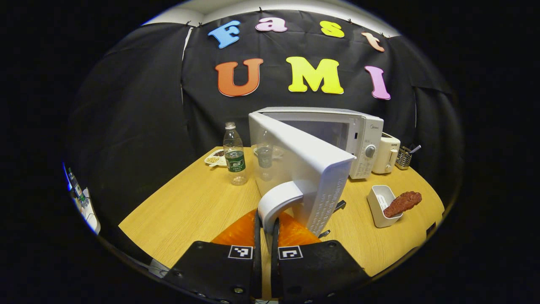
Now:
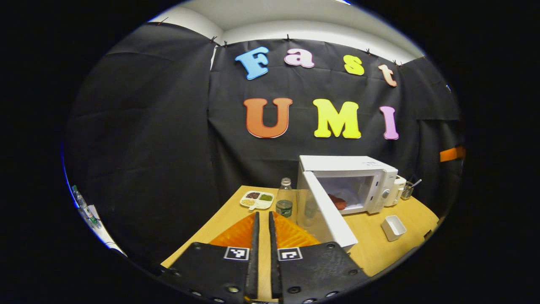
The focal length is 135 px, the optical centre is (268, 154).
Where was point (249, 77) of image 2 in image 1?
[220, 46]
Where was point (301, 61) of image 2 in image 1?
[272, 27]
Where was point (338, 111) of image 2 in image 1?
[315, 67]
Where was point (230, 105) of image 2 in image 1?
[203, 72]
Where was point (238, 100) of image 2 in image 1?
[211, 67]
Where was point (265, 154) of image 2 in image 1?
[238, 113]
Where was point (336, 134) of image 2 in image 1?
[314, 89]
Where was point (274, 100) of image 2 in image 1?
[244, 61]
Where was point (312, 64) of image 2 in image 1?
[285, 28]
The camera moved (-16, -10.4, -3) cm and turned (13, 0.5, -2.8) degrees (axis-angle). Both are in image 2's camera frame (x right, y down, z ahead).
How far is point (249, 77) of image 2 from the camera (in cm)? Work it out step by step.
Same point in image 1: (220, 46)
Lens distortion: too large to triangulate
Depth ~ 78.4 cm
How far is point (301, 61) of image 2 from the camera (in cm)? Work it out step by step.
Same point in image 1: (272, 27)
Lens distortion: too large to triangulate
Depth ~ 73.8 cm
